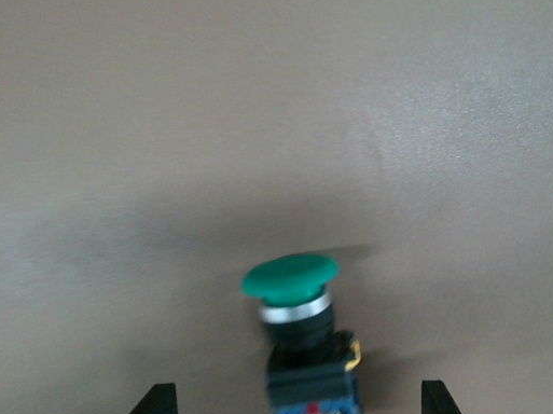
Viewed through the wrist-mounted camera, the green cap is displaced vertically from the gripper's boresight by 1.7 in up.
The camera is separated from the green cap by 6.5 in.
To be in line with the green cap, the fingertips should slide 0.1 in left.
